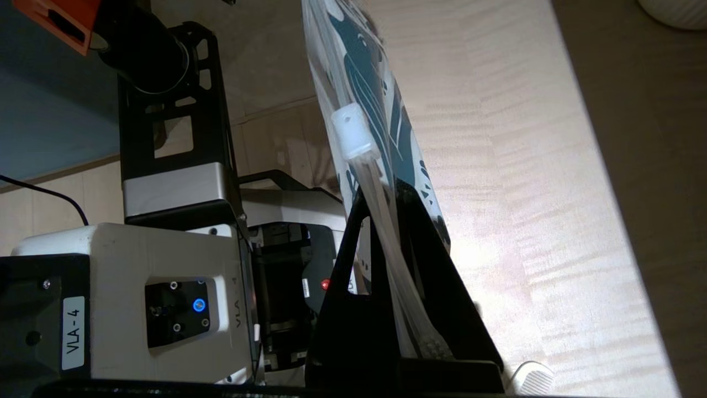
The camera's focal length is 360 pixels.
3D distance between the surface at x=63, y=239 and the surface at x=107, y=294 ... 4.6 centimeters
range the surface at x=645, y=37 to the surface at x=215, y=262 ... 46.1 centimeters
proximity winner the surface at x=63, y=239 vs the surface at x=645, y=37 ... the surface at x=63, y=239
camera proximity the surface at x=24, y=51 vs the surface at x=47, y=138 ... the surface at x=24, y=51
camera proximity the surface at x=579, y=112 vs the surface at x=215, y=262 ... the surface at x=579, y=112
